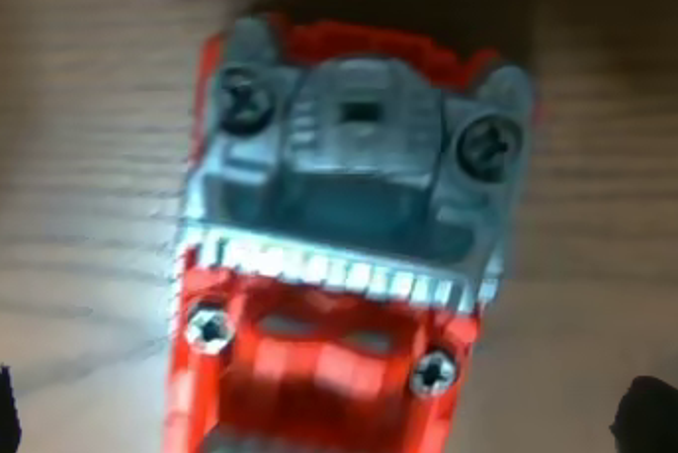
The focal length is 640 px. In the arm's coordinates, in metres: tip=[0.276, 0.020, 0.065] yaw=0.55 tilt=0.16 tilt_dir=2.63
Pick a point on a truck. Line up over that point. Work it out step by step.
Truck: pixel (344, 271)
Spot straight below the gripper: (312, 386)
Error right in the image ≈ 0.004 m
Error up in the image ≈ 0.018 m
Image right, in the arm's axes = (cos(yaw), sin(yaw)) = (cos(0.55), sin(0.55)) = (0.853, 0.523)
Image up, in the arm's axes = (-sin(yaw), cos(yaw)) = (-0.523, 0.853)
Move = error right * image right + error up * image up = 0.004 * (0.853, 0.523) + 0.018 * (-0.523, 0.853) = (-0.006, 0.017) m
Goal = tip + move = (0.276, 0.020) + (-0.006, 0.017) = (0.270, 0.037) m
Length of the move = sqrt((-0.006)^2 + 0.017^2) = 0.018 m
Lined up before the move (within 0.02 m)? 0.018 < 0.02, so yes
